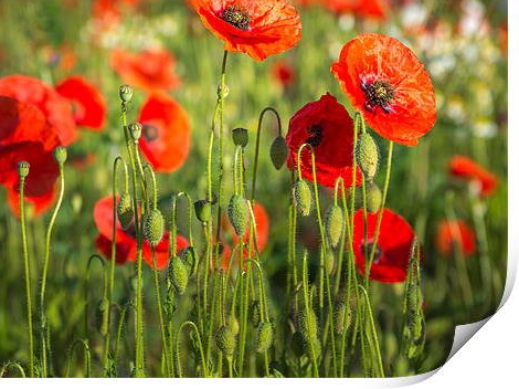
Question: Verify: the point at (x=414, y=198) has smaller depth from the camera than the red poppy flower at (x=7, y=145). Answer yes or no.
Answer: No.

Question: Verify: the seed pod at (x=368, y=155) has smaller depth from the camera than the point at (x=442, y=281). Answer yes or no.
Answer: Yes.

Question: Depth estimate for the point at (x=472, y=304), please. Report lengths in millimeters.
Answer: 929mm.

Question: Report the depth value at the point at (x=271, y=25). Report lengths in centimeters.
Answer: 73.2cm.

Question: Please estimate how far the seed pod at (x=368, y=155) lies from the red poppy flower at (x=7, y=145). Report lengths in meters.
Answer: 0.191m.

